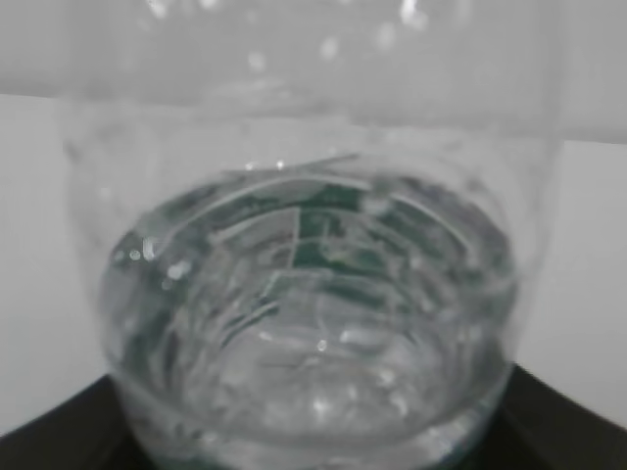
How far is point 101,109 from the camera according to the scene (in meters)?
0.36

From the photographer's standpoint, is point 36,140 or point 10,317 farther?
point 36,140

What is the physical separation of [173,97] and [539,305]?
29.3cm

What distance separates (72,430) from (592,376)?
16.5cm

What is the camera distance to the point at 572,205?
0.848 feet

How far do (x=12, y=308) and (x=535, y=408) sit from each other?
19.1 cm

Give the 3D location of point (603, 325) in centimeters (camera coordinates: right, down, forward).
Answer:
(11.1, 4.2, 18.7)

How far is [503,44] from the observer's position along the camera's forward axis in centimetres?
31.6

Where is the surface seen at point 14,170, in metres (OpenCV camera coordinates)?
(-0.173, -0.026, 0.278)

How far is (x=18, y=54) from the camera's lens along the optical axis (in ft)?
1.25

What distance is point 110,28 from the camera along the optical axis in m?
0.35

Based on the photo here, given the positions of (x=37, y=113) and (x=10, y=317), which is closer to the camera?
(x=10, y=317)

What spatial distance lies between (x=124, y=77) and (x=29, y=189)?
0.14 metres

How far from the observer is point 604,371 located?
16.9 cm

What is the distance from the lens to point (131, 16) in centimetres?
34.8

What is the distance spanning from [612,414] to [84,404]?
15.8cm

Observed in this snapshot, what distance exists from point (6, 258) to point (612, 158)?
33.9 cm

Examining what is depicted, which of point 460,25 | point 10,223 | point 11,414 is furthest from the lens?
point 460,25

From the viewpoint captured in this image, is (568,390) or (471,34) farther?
(471,34)

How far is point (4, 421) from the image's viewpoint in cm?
14.9

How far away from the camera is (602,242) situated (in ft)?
0.76

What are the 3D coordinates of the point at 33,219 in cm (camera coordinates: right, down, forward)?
(-13.9, 0.2, 23.9)

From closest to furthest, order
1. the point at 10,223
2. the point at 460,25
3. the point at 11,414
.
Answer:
the point at 11,414 → the point at 10,223 → the point at 460,25
